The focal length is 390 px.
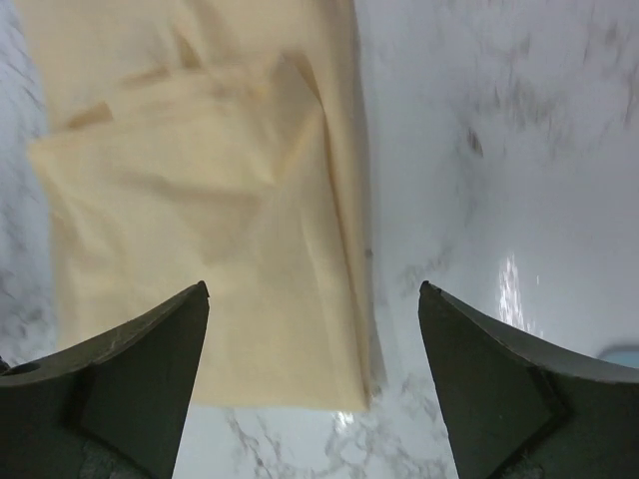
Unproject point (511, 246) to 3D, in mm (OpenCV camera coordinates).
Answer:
(99, 3, 199)

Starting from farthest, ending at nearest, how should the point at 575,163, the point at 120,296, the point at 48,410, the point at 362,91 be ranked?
the point at 120,296, the point at 362,91, the point at 575,163, the point at 48,410

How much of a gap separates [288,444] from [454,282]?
0.149 meters

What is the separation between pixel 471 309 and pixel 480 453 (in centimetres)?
3.8

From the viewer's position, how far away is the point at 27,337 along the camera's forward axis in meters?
0.324

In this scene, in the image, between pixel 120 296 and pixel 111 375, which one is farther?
pixel 120 296

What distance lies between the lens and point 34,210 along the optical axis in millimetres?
309

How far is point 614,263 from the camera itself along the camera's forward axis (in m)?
0.185

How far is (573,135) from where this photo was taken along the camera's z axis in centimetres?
18.6

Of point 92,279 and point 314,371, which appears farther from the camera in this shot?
point 92,279

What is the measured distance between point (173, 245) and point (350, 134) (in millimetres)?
126

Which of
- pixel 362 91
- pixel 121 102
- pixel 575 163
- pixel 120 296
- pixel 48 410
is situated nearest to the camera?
pixel 48 410

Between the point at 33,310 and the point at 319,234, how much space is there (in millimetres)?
266

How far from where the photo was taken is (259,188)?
0.222 m

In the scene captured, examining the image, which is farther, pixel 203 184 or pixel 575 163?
pixel 203 184

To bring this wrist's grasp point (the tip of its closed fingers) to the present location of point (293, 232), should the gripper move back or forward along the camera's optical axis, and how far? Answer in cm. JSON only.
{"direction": "forward", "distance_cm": 6.5}

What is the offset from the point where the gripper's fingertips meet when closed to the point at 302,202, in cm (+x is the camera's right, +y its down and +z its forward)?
(-0.6, -4.1, 6.3)

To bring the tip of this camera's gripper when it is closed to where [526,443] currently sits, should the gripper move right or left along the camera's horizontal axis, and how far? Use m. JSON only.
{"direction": "right", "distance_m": 0.042}

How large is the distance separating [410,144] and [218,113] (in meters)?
0.107

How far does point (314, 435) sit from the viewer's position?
0.244 meters

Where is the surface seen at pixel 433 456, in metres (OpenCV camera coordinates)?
(0.066, 0.123, 0.220)

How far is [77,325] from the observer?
279 millimetres

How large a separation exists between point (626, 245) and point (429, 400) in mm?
126

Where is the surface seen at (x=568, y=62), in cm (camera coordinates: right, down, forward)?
(12.0, -8.5, 18.5)

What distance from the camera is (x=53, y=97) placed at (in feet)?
0.957

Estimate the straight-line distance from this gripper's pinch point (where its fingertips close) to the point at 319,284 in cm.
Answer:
6.6

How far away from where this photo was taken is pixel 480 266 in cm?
20.4
